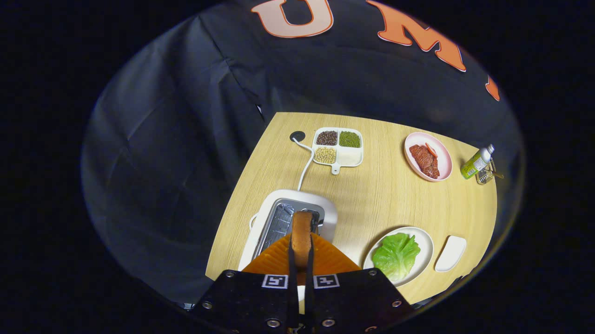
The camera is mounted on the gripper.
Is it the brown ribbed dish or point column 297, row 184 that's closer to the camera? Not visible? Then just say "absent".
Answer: absent
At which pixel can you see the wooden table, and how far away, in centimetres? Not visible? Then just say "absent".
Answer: column 372, row 195, 37.8 centimetres
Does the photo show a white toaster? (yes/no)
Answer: Yes.
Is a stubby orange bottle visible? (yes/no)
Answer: No.
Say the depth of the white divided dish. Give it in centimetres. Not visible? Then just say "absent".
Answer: 43.4
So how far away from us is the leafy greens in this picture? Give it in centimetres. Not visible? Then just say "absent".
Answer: 25.3
